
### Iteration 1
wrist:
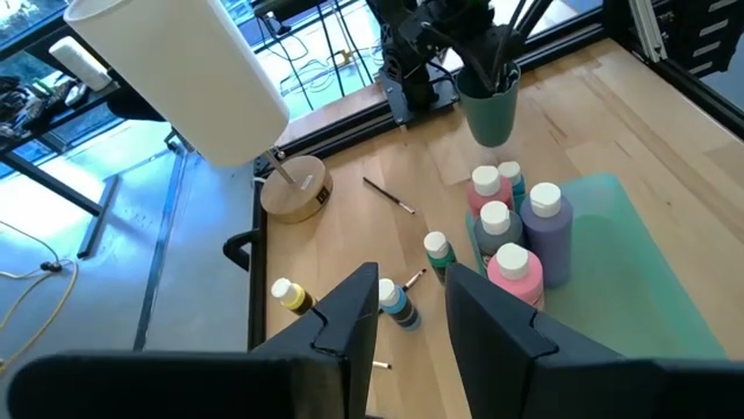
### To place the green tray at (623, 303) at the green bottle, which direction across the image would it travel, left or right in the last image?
Left.


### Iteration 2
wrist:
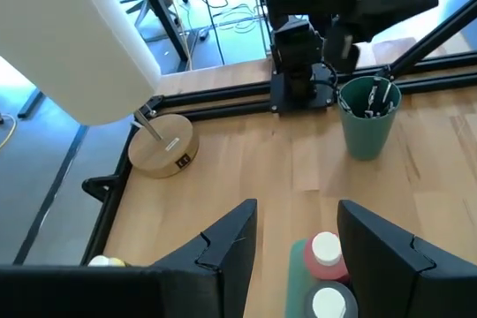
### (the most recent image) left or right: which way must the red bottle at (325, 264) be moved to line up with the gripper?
Left.

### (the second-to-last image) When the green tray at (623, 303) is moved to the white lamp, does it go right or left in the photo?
Left.

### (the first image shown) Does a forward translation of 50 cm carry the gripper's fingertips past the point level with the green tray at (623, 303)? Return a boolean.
True

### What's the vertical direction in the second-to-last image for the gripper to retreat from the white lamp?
Down.

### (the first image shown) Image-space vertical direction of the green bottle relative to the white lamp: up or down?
Down.

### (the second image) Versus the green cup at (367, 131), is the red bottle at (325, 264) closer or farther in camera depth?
Closer.

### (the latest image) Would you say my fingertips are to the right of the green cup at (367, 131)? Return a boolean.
False

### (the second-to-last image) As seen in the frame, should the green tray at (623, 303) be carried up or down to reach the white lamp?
Up.

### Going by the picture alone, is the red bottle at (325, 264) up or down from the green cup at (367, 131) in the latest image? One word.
Down.

